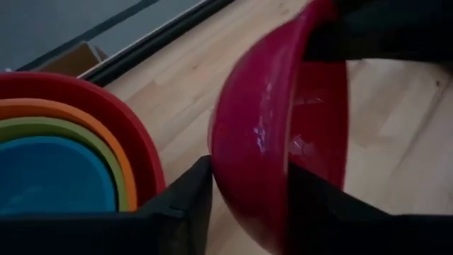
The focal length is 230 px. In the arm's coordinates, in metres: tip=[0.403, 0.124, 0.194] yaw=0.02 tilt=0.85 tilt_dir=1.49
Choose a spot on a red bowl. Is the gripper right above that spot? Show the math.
Red bowl: at (61, 88)
Spot straight below the gripper: (249, 169)
Offset right in the picture ≈ -0.161 m
Offset up in the picture ≈ 0.101 m
Picture right, in the arm's axes = (cos(yaw), sin(yaw)) = (cos(0.02), sin(0.02)) = (1.000, 0.020)
Picture up, in the arm's axes = (-sin(yaw), cos(yaw)) = (-0.020, 1.000)
Move = offset right × picture right + offset up × picture up = -0.161 × (1.000, 0.020) + 0.101 × (-0.020, 1.000) = (-0.163, 0.098) m
New position = tip + move = (0.403, 0.124) + (-0.163, 0.098) = (0.240, 0.222) m
Distance to move = √((-0.163)² + 0.098²) = 0.190 m
Lined up (within 0.02 m)? 0.190 ≥ 0.02, so no
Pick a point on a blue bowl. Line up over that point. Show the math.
Blue bowl: at (55, 180)
Spot straight below the gripper: (249, 169)
Offset right in the picture ≈ -0.166 m
Offset up in the picture ≈ 0.027 m, ignoring height (the point only appears below the landing spot because of the viewpoint)
Picture right, in the arm's axes = (cos(yaw), sin(yaw)) = (cos(0.02), sin(0.02)) = (1.000, 0.020)
Picture up, in the arm's axes = (-sin(yaw), cos(yaw)) = (-0.020, 1.000)
Move = offset right × picture right + offset up × picture up = -0.166 × (1.000, 0.020) + 0.027 × (-0.020, 1.000) = (-0.167, 0.024) m
New position = tip + move = (0.403, 0.124) + (-0.167, 0.024) = (0.236, 0.148) m
Distance to move = √((-0.167)² + 0.024²) = 0.169 m
Lined up before the move (within 0.02 m)? 0.169 ≥ 0.02, so no
